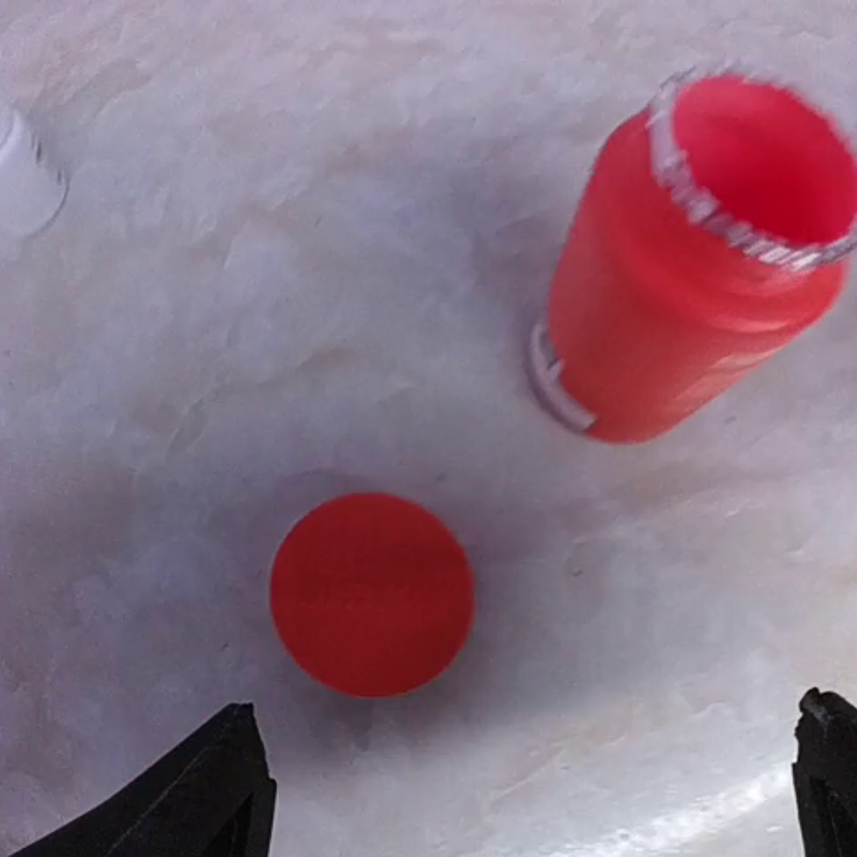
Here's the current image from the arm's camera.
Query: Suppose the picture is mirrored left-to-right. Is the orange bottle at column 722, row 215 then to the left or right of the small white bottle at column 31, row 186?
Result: left
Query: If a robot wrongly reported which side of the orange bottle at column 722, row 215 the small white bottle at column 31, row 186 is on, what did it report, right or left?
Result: right
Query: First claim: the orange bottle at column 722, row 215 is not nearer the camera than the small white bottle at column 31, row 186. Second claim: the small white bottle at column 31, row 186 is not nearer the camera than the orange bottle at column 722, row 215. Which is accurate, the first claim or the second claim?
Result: the second claim
